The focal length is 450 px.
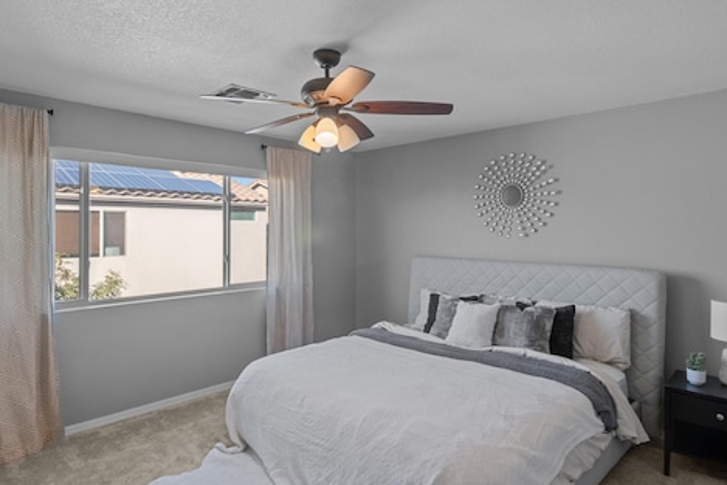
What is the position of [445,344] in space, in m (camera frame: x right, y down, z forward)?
(0.61, 0.76, 3.40)

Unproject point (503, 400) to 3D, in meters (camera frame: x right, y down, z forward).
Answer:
(0.71, 0.80, 2.34)

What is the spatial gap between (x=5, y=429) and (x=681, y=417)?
4208 millimetres

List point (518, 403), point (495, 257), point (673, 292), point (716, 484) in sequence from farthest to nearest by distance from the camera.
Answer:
point (495, 257), point (673, 292), point (716, 484), point (518, 403)

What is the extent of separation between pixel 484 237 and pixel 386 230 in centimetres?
120

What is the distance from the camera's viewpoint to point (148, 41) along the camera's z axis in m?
2.21

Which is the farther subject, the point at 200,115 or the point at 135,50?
the point at 200,115

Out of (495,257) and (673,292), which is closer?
(673,292)

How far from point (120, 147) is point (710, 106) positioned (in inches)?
169

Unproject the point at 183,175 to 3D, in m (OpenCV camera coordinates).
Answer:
(-1.68, -0.62, 4.15)

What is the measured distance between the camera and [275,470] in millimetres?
2533

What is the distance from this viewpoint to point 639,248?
3423 mm

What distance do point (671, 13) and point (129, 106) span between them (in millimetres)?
3422

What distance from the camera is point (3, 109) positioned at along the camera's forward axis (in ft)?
9.44

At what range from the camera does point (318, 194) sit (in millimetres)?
4934

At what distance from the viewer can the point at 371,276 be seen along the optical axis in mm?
5245

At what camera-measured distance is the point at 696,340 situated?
3.21 m

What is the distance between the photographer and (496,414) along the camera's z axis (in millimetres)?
2186

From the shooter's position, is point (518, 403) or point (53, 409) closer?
point (518, 403)

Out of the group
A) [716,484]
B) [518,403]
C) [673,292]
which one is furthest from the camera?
[673,292]

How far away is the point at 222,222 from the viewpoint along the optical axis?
435cm

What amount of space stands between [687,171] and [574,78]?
115 cm

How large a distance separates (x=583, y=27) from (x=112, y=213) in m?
3.69
